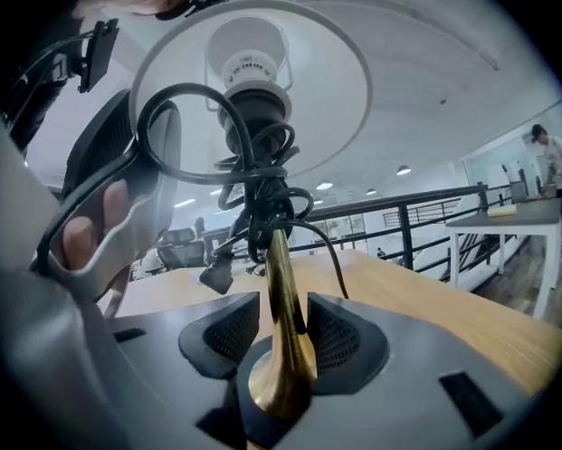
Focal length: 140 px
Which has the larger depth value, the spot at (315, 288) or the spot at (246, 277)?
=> the spot at (246, 277)
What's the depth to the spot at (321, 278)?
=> 37.8 cm
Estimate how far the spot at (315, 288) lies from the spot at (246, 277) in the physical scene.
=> 28.2 cm
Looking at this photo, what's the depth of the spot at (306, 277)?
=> 40.9 cm
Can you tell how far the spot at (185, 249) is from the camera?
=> 123.3 cm
